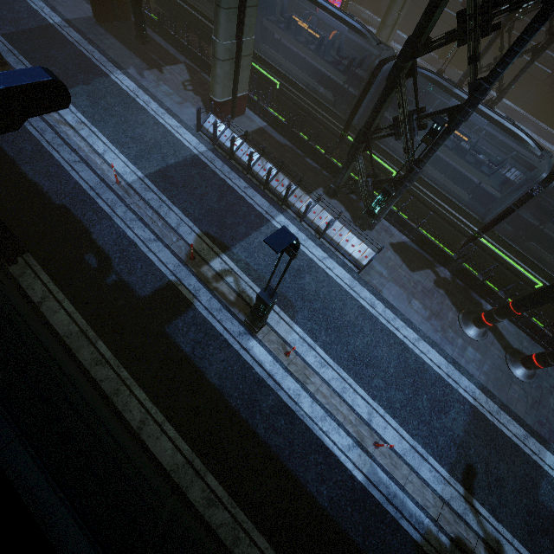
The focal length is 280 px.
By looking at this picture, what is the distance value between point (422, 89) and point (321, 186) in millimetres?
16294

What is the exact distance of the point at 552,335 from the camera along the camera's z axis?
1209 cm

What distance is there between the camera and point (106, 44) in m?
16.0

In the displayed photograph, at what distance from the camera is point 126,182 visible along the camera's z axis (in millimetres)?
11648

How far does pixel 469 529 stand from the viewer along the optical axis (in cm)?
836

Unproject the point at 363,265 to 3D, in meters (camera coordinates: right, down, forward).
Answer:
(3.79, -0.51, 12.06)

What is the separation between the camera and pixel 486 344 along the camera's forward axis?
1195 cm

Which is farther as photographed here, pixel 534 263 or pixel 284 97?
pixel 284 97

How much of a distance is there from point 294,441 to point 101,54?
845 inches

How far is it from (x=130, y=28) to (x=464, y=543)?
29158 millimetres

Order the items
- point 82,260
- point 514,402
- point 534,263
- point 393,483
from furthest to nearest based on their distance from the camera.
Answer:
point 534,263 > point 514,402 > point 82,260 > point 393,483

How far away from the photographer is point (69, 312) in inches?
341

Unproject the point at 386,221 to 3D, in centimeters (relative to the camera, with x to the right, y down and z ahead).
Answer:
(565, -288, 1430)

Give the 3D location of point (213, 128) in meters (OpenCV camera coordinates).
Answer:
(-3.03, -7.06, 13.17)

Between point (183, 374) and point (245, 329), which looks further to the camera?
point (245, 329)

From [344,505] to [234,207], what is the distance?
1129 cm

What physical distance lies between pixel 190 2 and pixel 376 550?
2656cm

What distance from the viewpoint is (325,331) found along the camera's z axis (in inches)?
411

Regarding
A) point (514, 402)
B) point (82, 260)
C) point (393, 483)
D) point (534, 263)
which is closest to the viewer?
point (393, 483)

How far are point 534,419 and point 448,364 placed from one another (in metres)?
3.75

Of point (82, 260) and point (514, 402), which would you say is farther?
point (514, 402)

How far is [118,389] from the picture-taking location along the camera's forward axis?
800 cm

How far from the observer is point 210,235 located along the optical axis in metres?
11.3
